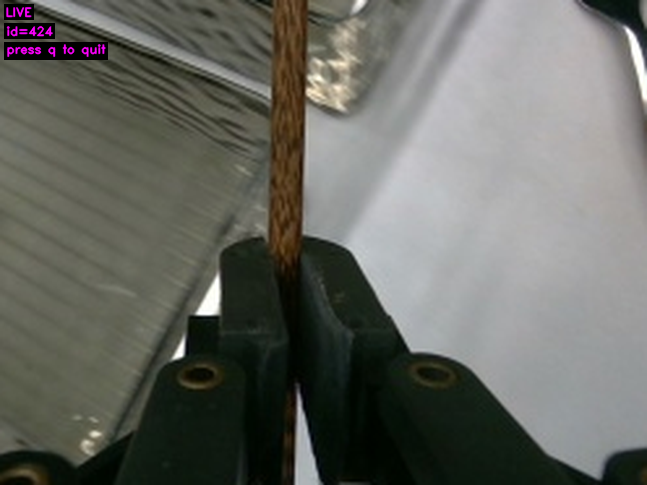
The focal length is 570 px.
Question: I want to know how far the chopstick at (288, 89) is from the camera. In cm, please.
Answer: approx. 8.7 cm

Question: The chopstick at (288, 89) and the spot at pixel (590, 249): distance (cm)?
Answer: approx. 17.1 cm

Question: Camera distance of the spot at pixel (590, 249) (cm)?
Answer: approx. 22.3 cm

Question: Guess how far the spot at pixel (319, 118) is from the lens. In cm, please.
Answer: approx. 23.8 cm

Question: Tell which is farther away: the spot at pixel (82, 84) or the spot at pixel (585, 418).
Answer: the spot at pixel (82, 84)

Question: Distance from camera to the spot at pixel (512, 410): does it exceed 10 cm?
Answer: yes

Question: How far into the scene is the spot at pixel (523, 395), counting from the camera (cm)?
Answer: approx. 21.6 cm

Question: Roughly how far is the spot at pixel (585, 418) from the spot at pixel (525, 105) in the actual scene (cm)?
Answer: approx. 11.7 cm

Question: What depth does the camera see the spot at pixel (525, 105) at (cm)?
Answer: approx. 23.3 cm

